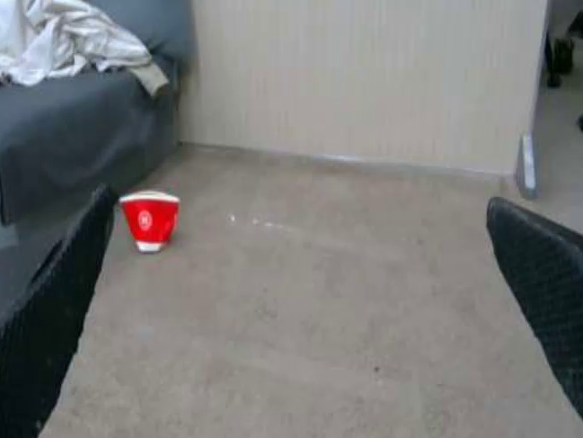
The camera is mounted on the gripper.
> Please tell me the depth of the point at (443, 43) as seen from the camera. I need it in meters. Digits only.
1.35
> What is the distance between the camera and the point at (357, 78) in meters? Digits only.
1.44
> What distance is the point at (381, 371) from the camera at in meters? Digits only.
0.78
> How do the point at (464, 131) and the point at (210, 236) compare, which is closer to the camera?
point at (210, 236)
